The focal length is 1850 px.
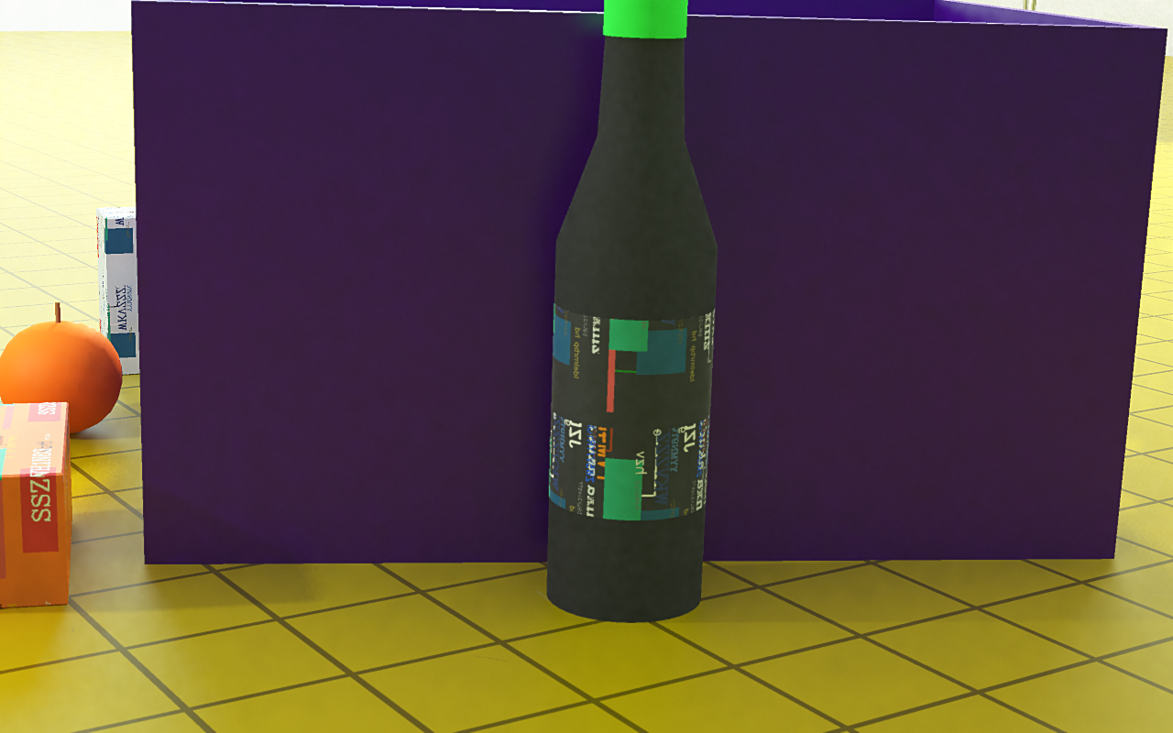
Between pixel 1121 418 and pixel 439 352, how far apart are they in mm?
282

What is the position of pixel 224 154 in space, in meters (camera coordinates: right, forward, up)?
(-0.137, 0.703, 0.080)

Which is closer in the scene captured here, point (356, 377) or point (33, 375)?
point (356, 377)

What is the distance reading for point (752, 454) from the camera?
2.469ft

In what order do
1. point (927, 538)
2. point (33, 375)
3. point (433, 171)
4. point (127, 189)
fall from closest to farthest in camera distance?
1. point (433, 171)
2. point (927, 538)
3. point (33, 375)
4. point (127, 189)

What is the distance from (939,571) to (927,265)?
0.126 meters

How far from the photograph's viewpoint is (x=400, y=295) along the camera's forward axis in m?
0.722

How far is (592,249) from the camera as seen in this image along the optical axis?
664mm

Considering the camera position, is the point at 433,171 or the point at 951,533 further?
the point at 951,533

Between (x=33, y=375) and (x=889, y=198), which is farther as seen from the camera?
(x=33, y=375)

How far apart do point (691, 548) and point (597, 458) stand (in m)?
0.053

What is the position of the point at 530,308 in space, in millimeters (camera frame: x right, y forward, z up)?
(-22, 729, 23)

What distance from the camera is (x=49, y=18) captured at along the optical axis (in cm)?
406.9

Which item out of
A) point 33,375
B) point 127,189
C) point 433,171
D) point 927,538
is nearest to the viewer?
point 433,171

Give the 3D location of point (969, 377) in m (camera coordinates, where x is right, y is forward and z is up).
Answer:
(0.156, 0.755, -0.004)

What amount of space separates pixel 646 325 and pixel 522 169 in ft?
0.303

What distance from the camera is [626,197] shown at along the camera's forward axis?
0.662 metres

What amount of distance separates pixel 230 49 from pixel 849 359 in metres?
0.271

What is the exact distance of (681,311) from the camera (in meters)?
0.668

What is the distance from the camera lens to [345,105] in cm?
70.3

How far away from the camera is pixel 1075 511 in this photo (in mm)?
773

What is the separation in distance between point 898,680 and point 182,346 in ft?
0.979

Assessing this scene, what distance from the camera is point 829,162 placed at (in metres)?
0.728
